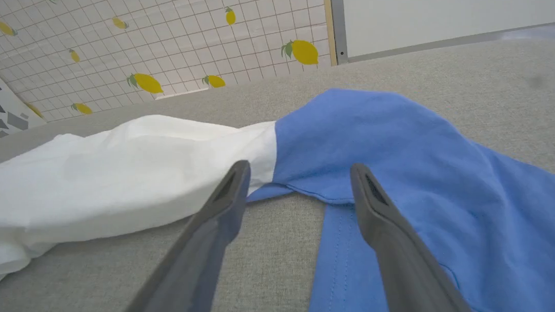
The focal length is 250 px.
the surface at (197,19) z distance from camera ... 764 mm
line length the surface at (458,9) to the surface at (197,19) ... 879 mm
camera depth of the surface at (337,110) ... 176 mm
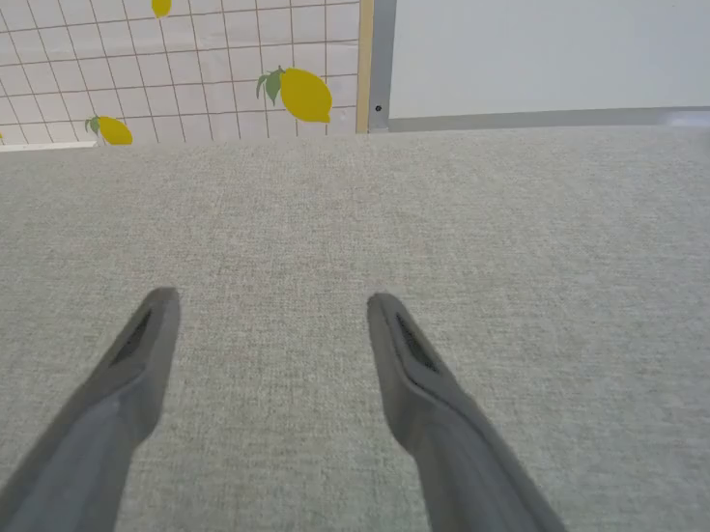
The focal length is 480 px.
the surface at (449,291) z distance from camera ... 167 mm
line length the surface at (96,294) to the surface at (243,268) ... 54 mm
camera depth of the surface at (233,253) ... 178 mm
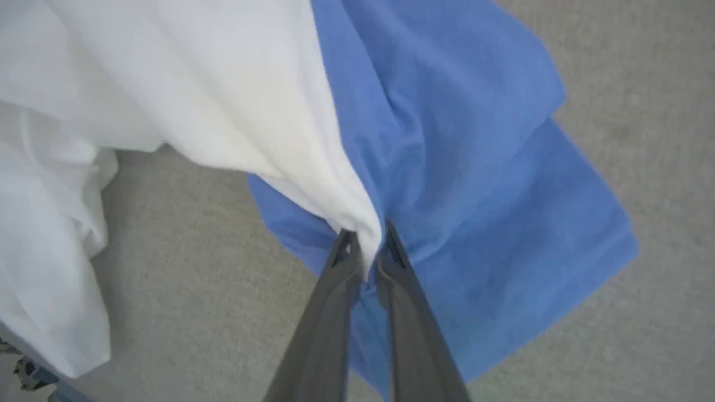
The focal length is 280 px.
the surface at (603,65) z distance from camera ... 110 mm
line length the surface at (573,100) to the surface at (604,95) ... 13 mm
camera depth of the surface at (579,106) ... 109 mm
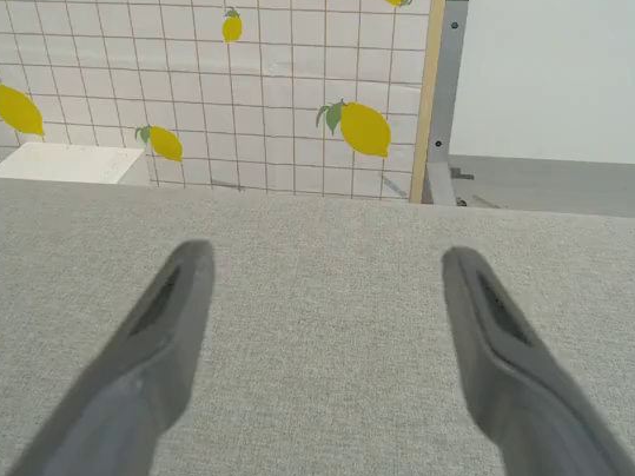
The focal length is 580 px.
the surface at (582,457) z distance from camera ... 69 mm
line length the surface at (301,422) to the surface at (303,359) ... 36 mm
camera depth of the surface at (629,253) ... 378 mm
